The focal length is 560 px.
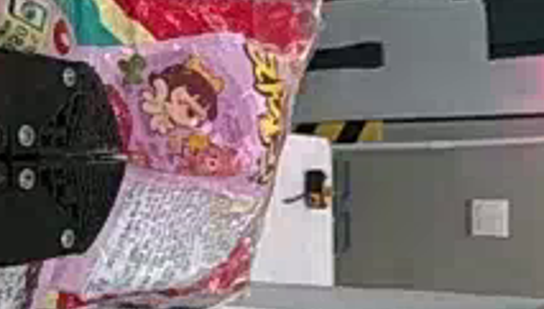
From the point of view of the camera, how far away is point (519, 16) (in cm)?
121.3

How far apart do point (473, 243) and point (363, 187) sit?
1.422 feet

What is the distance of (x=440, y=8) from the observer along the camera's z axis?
1.821m

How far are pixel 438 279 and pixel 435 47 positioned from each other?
804mm

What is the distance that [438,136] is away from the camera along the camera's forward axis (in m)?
1.951

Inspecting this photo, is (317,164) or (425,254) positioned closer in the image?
(317,164)

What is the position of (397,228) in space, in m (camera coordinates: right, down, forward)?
(0.453, 0.267, 1.975)

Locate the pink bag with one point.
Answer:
[192,98]

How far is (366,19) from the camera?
6.259 ft

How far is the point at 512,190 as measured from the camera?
1813mm

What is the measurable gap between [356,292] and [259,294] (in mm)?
65

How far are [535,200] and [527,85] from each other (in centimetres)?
38.3

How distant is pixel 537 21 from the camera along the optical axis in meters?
1.205

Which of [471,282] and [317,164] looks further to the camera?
[471,282]

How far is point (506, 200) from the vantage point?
181.7 centimetres

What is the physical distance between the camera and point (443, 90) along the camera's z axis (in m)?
1.832

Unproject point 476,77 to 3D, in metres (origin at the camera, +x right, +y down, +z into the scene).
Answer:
(0.674, -0.253, 1.783)
